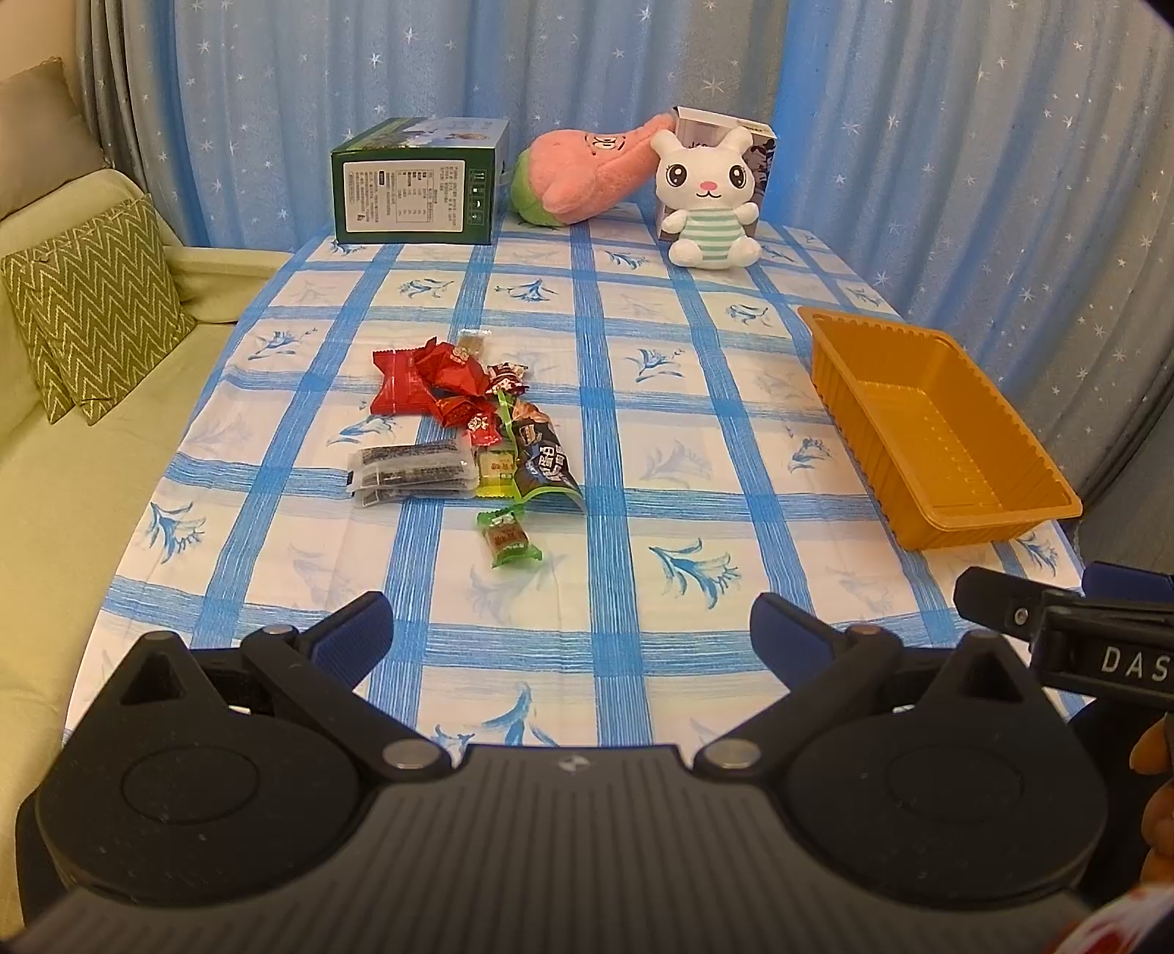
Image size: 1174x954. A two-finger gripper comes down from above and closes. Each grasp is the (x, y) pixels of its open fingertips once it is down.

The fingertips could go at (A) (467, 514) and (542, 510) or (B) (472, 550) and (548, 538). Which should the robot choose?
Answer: B

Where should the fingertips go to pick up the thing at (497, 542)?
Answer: [[467, 537], [540, 537]]

